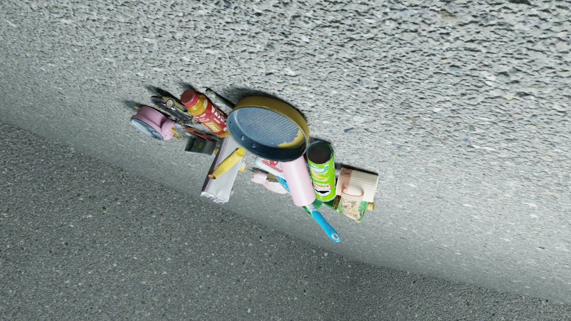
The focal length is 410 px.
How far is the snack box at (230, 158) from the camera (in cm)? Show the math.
Opposite edges: (216, 170), (242, 147)
Physical size across the line of sight ≈ 12.5 cm
Apparent size = √((242 - 216)² + (170 - 147)²) = 35 px
Distance = focal length × physical size / apparent size = 410 × 12.5 / 35 = 146.4 cm
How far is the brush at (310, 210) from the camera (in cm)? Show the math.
Opposite edges: (278, 176), (339, 241)
Physical size across the line of sight ≈ 27.2 cm
Apparent size = √((339 - 278)² + (241 - 176)²) = 89 px
Distance = focal length × physical size / apparent size = 410 × 27.2 / 89 = 125.3 cm
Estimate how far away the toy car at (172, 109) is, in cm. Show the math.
Opposite edges: (152, 95), (198, 124)
Physical size across the line of sight ≈ 14.7 cm
Apparent size = √((198 - 152)² + (124 - 95)²) = 54 px
Distance = focal length × physical size / apparent size = 410 × 14.7 / 54 = 111.6 cm
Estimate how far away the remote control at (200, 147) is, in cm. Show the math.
Opposite edges: (186, 144), (215, 148)
Physical size across the line of sight ≈ 10.0 cm
Apparent size = √((215 - 186)² + (148 - 144)²) = 29 px
Distance = focal length × physical size / apparent size = 410 × 10.0 / 29 = 141.4 cm
